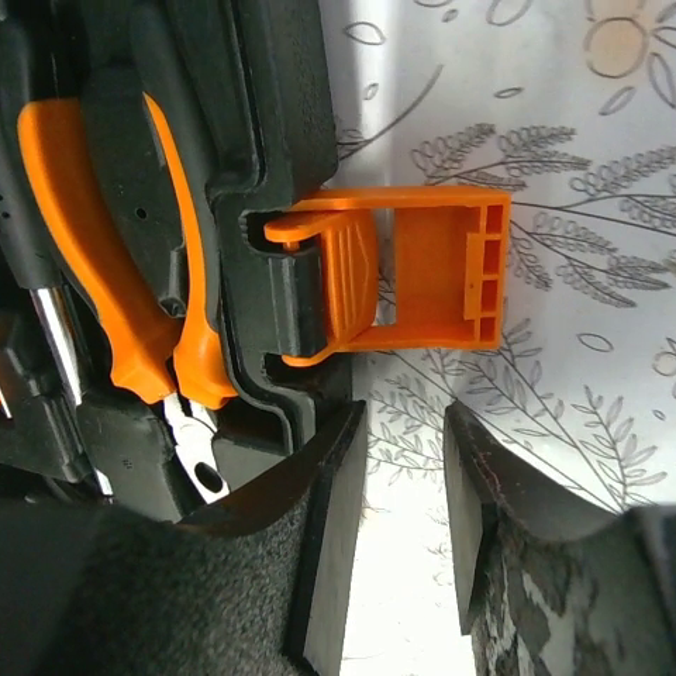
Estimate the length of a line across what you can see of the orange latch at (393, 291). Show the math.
Real size ≈ 3.6 cm
Edges: (384, 187), (399, 349)
Size in the image = √((399 − 384)² + (349 − 187)²) = 163 px
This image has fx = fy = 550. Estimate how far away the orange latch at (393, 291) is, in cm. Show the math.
Distance from the camera = focal length × real size ÷ size in the image = 550 × 3.6 ÷ 163 = 12.1 cm
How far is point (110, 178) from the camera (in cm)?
11.5
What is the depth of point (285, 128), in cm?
9.7
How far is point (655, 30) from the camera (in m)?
0.098
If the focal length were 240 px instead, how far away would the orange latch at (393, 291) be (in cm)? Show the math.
Distance from the camera = focal length × real size ÷ size in the image = 240 × 3.6 ÷ 163 = 5.3 cm
